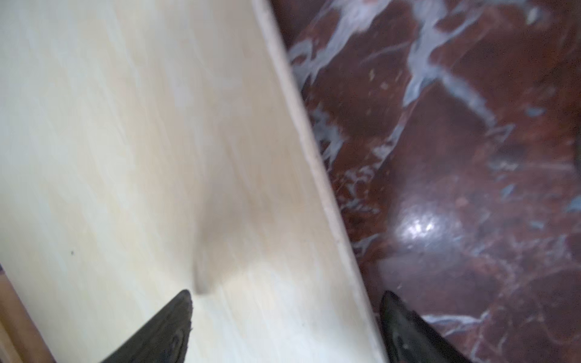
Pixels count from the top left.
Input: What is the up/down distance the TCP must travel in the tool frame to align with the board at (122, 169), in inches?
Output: up 1.8
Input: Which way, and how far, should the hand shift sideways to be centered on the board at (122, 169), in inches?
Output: left 3.4
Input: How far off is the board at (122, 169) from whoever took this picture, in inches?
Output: 4.3
